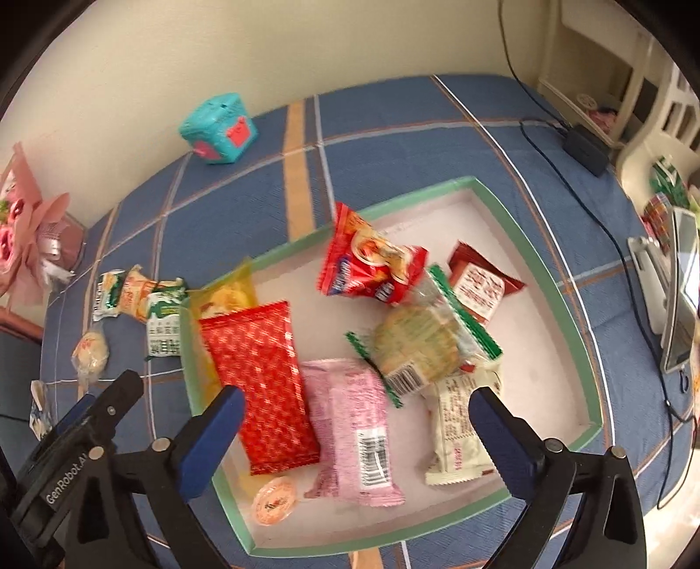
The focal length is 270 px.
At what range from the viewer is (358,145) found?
0.263 metres

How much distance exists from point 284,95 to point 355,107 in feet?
0.493

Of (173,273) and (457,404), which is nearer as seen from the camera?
(457,404)

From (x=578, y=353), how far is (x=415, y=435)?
135 mm

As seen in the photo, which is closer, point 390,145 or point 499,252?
point 499,252

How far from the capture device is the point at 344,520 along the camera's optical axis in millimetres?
158

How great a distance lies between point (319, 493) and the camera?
13.6 cm

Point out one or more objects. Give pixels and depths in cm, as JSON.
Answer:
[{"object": "shiny pink plastic wrapper", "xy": [355, 420], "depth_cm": 14.8}, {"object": "glossy red foil packet", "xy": [263, 372], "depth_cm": 15.9}, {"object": "green-rimmed matt paperboard tray", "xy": [565, 307], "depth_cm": 15.1}]

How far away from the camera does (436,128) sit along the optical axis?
25.9cm

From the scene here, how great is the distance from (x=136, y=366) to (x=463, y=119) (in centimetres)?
50.4

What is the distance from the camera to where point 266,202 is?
0.260 metres

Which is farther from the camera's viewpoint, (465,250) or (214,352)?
(465,250)

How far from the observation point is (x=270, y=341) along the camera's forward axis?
0.524 feet

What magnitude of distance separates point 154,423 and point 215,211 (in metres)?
0.254

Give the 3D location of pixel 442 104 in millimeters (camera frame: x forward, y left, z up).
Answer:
(276, -119, 276)

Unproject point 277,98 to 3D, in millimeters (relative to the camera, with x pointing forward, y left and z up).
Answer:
(339, 132, 353)

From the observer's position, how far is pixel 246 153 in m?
0.306

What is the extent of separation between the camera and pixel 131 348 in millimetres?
245
